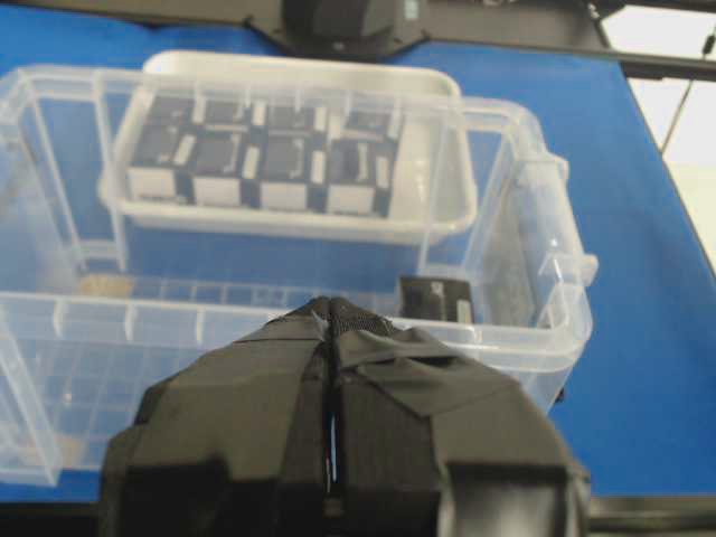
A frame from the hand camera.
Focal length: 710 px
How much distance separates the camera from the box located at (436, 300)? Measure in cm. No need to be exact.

About 47 cm.

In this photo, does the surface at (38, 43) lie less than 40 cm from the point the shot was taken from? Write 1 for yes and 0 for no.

0

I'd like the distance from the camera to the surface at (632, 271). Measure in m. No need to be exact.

About 0.59 m.

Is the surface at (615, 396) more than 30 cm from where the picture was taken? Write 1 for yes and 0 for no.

1

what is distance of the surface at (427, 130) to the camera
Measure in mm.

About 460 mm.

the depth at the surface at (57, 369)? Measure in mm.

About 353 mm.

